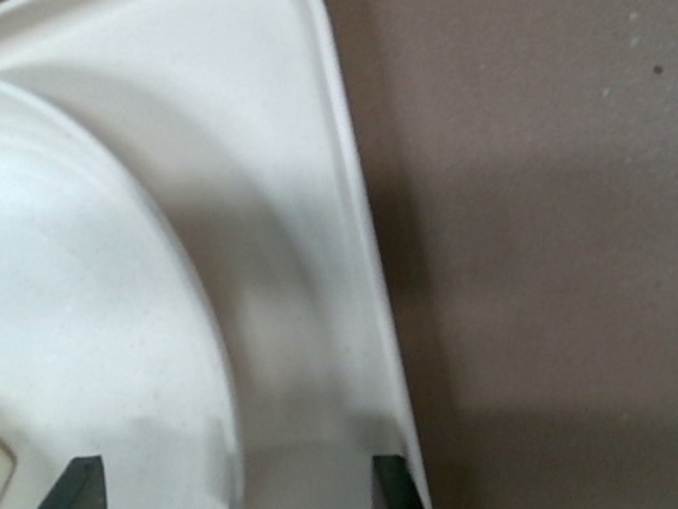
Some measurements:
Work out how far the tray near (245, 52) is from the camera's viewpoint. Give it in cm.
roughly 16.0 centimeters
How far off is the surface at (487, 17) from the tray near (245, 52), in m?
roughly 0.057 meters
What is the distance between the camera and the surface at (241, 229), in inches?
roughly 6.5 inches
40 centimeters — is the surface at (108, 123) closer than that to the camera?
yes
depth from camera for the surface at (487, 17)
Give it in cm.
roughly 14.2 centimeters
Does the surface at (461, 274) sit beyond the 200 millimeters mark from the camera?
no
